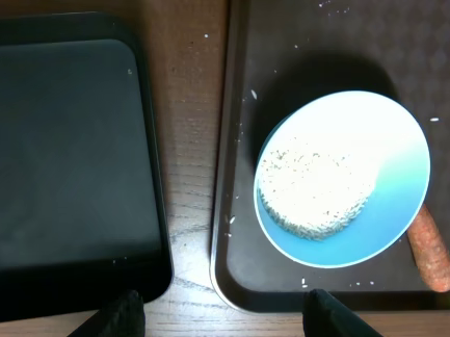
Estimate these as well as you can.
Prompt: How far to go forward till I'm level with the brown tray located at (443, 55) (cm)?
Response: 19.5 cm more.

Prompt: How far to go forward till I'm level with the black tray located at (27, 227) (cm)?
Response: 13.9 cm more.

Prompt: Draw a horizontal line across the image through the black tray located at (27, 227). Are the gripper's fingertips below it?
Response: Yes.

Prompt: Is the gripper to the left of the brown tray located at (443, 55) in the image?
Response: Yes

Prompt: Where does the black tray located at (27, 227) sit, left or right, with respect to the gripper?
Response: Should be left.

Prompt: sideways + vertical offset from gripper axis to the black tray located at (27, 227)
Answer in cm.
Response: You'd move 14.3 cm to the left and 6.4 cm down.

